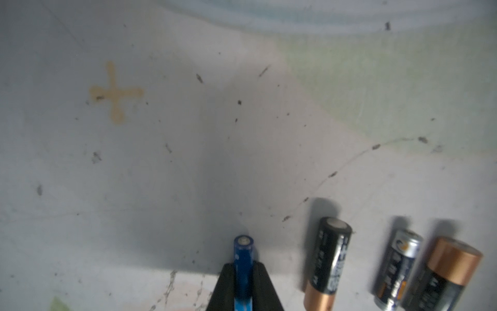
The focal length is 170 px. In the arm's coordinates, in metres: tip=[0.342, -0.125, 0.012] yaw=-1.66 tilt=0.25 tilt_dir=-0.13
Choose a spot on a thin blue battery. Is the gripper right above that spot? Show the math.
Thin blue battery: pixel (243, 250)
Spot straight below the gripper: (243, 264)
Offset right in the picture: about 0.001 m
Offset up in the picture: about 0.013 m
Picture right, in the arm's axes = (cos(yaw), sin(yaw)) = (cos(-1.66), sin(-1.66)) = (-0.089, -0.996)
Picture up, in the arm's axes = (-sin(yaw), cos(yaw)) = (0.996, -0.089)
Move = offset right * picture right + offset up * picture up = 0.001 * (-0.089, -0.996) + 0.013 * (0.996, -0.089) = (0.013, -0.002) m
Target = tip + move = (0.342, -0.125) + (0.013, -0.002) = (0.355, -0.127) m
Distance to move = sqrt(0.013^2 + (-0.002)^2) = 0.013 m
Lined up (within 0.02 m)? 0.013 < 0.02, so yes
